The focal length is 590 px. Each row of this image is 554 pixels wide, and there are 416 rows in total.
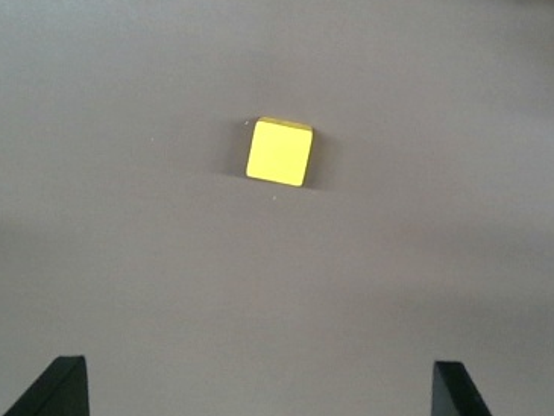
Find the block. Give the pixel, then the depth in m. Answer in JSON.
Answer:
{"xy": [280, 152], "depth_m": 0.507}

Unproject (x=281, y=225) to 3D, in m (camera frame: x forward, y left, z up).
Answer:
(0.574, -0.005, -0.016)

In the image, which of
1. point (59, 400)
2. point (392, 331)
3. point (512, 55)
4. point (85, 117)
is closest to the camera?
point (59, 400)

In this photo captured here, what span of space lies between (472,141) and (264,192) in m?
0.20

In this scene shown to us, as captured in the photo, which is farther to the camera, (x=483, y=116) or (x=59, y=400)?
(x=483, y=116)

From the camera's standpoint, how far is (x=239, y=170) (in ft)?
1.85

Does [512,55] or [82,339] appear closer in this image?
[512,55]

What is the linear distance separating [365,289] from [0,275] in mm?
362

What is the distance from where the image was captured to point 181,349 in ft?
2.00

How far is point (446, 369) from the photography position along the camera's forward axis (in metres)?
0.15

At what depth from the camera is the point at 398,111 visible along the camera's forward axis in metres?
0.54

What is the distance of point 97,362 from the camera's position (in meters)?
0.62

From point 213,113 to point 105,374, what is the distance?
0.29m

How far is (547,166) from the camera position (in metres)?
0.55

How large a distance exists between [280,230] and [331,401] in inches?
7.44

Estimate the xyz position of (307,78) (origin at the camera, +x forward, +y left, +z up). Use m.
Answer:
(0.538, -0.028, 0.121)

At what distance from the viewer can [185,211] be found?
57.5 cm

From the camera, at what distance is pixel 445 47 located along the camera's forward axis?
0.53 meters
